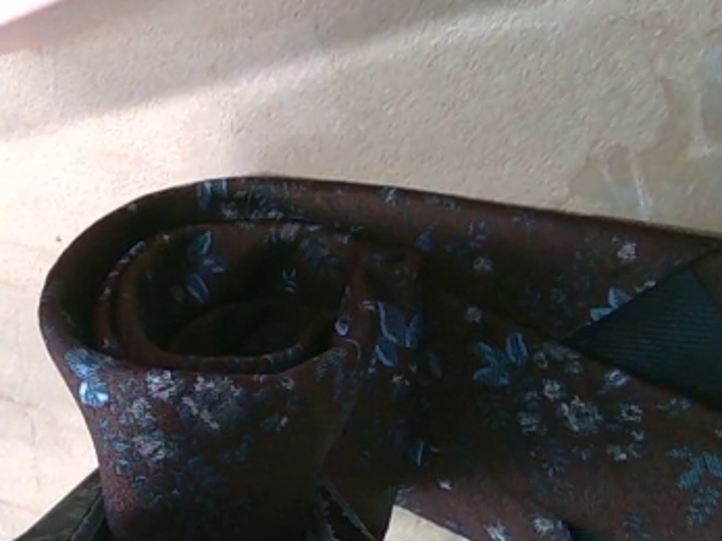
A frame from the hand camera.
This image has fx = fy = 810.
more distant of the surface at (471, 236) / the surface at (11, 460)	the surface at (11, 460)
farthest of the surface at (327, 529) and the surface at (556, 227)	the surface at (556, 227)
closest to lens, the surface at (465, 448) or the surface at (277, 535)	the surface at (277, 535)
measured depth of the surface at (294, 144)	17.3 centimeters
the surface at (11, 460) to the surface at (327, 529) straight line	19.8 centimeters
point-to-point distance the surface at (556, 227)–the surface at (277, 535)	7.4 centimeters
the surface at (465, 448) to the surface at (471, 236) straight line	4.4 centimeters
